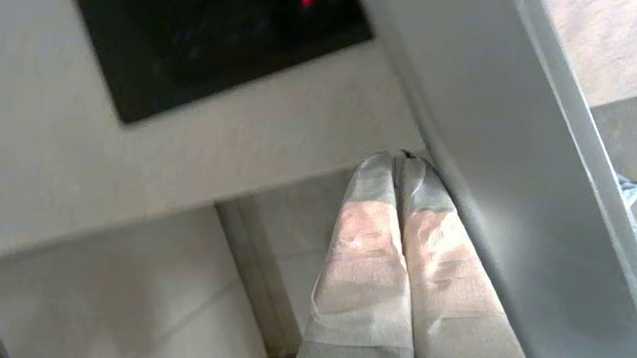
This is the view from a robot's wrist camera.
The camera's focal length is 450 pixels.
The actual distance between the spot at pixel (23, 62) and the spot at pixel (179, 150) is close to 20.5 centimetres.
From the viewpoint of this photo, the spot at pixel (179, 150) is 46.0 centimetres away.
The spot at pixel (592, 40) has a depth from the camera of 30.7 centimetres.
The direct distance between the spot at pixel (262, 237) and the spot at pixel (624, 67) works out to 98.8 centimetres.
